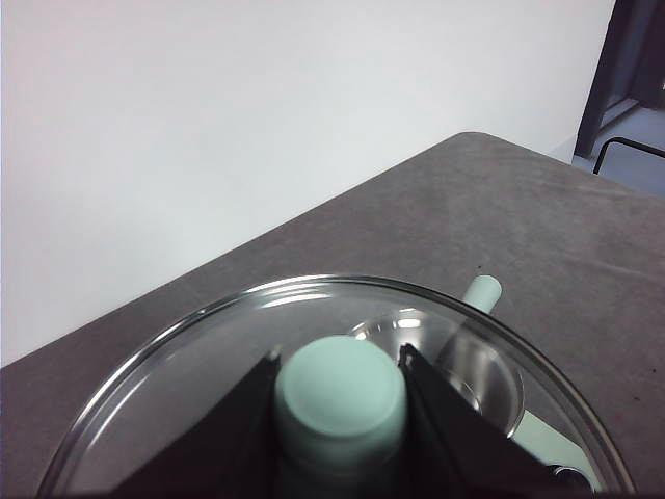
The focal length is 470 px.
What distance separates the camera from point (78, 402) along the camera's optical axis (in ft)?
1.767

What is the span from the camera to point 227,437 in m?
0.081

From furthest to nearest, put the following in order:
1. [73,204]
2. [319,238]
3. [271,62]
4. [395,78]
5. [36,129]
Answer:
[395,78], [319,238], [271,62], [73,204], [36,129]

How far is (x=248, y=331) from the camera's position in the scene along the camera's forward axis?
6.47 inches

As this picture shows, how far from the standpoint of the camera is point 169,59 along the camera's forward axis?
543mm

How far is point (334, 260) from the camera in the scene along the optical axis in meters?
0.715

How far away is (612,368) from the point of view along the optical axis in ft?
1.821

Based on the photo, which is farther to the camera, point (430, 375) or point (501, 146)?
point (501, 146)

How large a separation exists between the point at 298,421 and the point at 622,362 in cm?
58.9

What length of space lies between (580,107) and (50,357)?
4.741ft

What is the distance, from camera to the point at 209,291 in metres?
0.672

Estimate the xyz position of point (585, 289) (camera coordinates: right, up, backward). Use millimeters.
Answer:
(338, -55, -656)

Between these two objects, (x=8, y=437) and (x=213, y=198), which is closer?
(x=8, y=437)

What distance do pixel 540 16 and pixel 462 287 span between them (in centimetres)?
70.7

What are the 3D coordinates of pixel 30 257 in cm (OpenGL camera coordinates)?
(-35.6, -0.8, -54.5)

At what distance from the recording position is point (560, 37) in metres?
1.121
